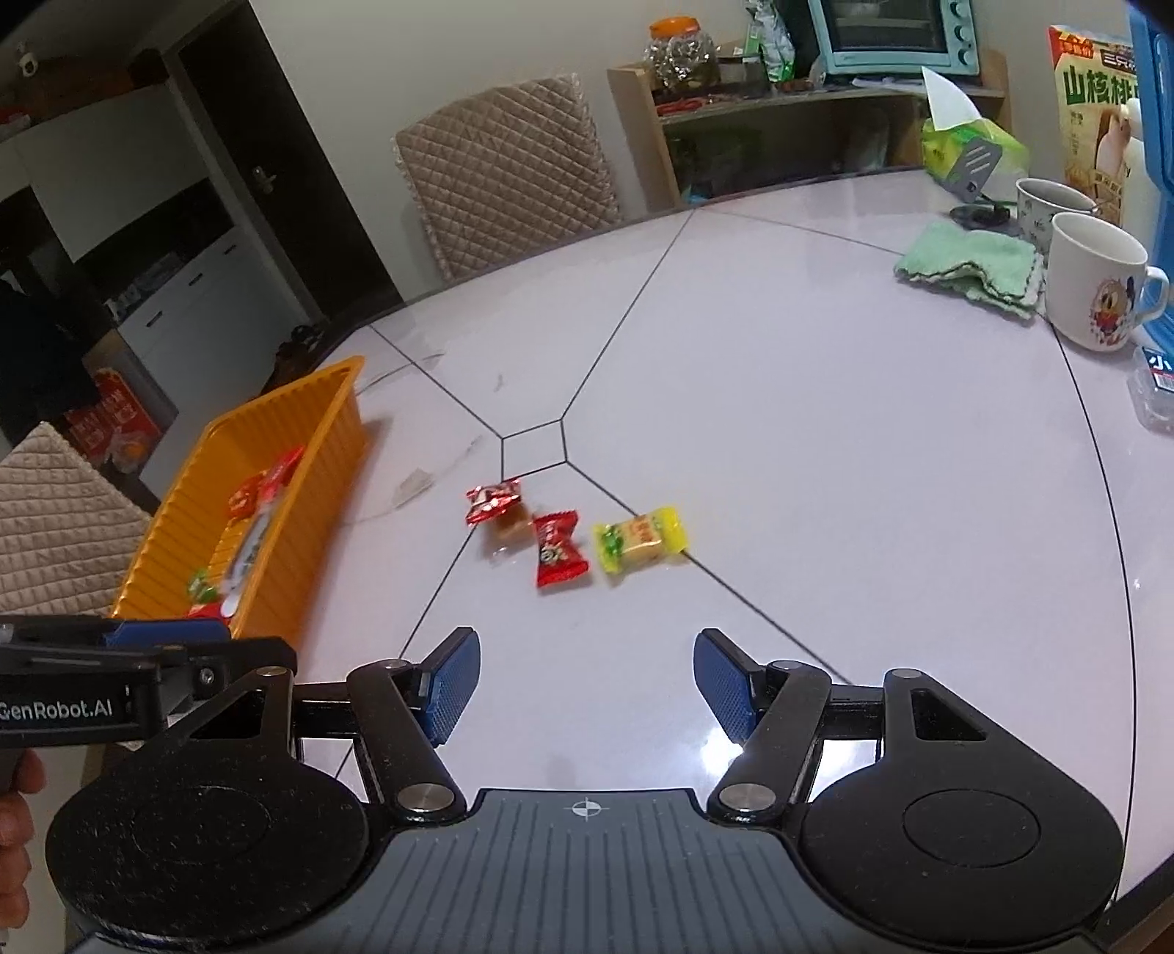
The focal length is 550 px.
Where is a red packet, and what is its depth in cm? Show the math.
Position in the image: (560, 561)
Edge pixels: (551, 514), (564, 581)
Size in the image = √((564 - 551)² + (581 - 514)²) = 68 px
Physical size ≈ 3.6 cm
Distance from the camera = focal length · physical size / size in the image = 550 · 3.6 / 68 = 29.1 cm
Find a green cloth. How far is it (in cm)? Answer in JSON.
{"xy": [996, 269], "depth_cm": 31.2}
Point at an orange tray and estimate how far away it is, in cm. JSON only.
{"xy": [283, 561], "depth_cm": 30.4}
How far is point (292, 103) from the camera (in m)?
1.974
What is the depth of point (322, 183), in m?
2.338
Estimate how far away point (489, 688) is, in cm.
26.1
